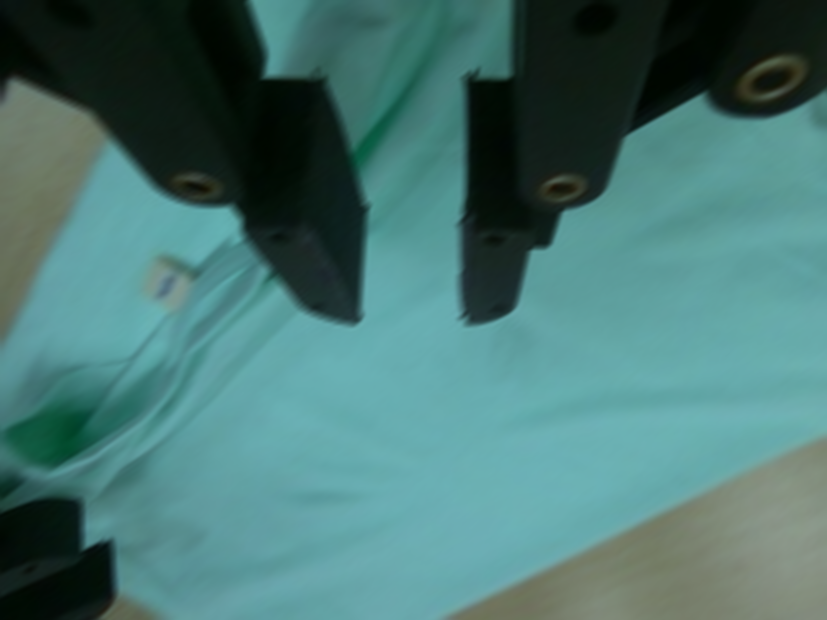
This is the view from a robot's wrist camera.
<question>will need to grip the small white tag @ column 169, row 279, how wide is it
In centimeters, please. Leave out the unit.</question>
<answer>1.3</answer>
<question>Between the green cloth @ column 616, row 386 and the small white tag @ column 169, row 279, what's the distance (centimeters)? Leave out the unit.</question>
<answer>13.7</answer>
